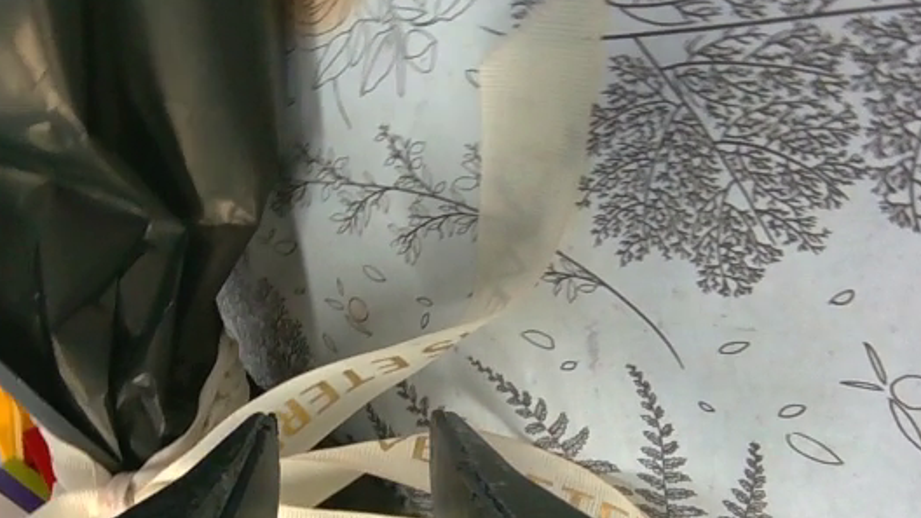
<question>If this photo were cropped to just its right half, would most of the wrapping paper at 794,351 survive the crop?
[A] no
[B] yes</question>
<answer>[B]</answer>
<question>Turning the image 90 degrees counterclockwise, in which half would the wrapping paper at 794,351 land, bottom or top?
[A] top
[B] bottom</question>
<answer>[A]</answer>
